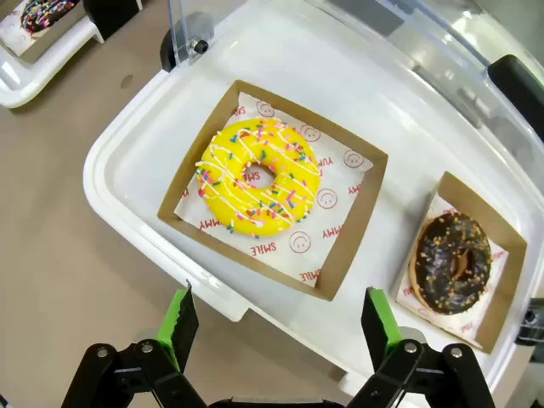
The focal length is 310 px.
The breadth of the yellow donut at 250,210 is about 0.087 metres.
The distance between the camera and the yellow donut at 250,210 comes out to 0.214 metres.
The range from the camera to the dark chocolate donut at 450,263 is 0.230 metres.
